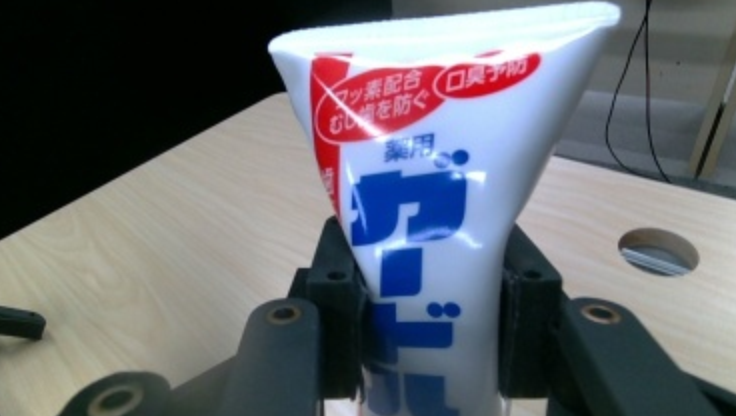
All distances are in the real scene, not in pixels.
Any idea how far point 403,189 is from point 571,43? 3.6 cm
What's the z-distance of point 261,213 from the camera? 43.1 cm
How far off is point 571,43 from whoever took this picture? 7.0 cm
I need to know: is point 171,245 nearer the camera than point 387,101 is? No
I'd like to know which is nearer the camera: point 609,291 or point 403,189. Point 403,189
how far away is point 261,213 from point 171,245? 8.9 cm
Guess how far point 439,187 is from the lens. 7.5 cm
